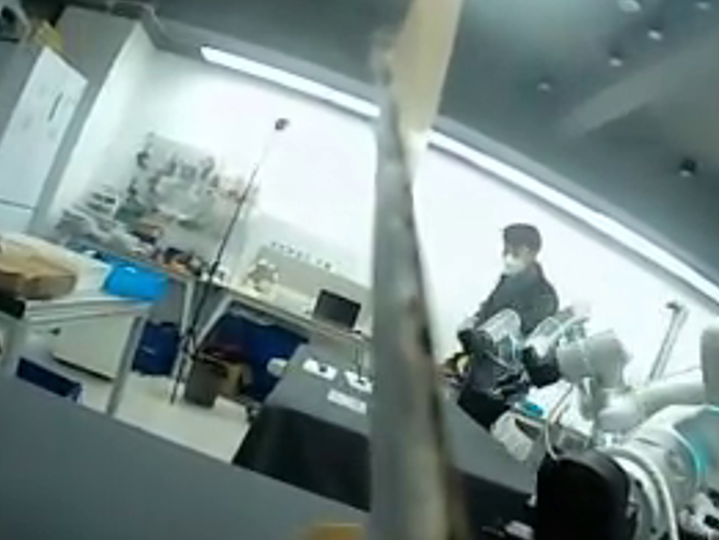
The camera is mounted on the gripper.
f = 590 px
Q1. Roughly how far is the surface at column 23, row 494 from the surface at column 290, row 89 in the actual scene (m)? No need to be exact. Return JSON.
A1. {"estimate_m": 4.7}

Q2. Quick one: depth of the surface at column 483, row 106 (m)? No need to be exact. Return JSON.
A2. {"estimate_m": 4.4}

Q3. For the surface at column 103, row 395 and the surface at column 579, row 290, whose distance to the camera is larger? Return JSON.
A3. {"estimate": "surface at column 579, row 290"}

Q4. In terms of distance from the camera, does the surface at column 290, row 89 exceed the surface at column 23, row 494? Return JSON.
A4. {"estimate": true}

Q5. How far is the surface at column 263, row 268 from me, looking through this camera (m)? No need to be exact. Return JSON.
A5. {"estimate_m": 4.7}

